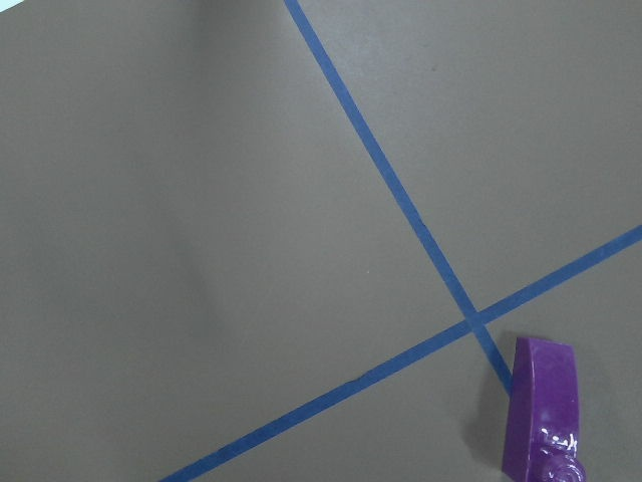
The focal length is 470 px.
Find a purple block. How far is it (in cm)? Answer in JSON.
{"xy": [543, 429], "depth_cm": 30.0}
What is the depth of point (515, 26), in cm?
37.9
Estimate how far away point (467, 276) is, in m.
0.349
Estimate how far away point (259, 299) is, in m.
0.349
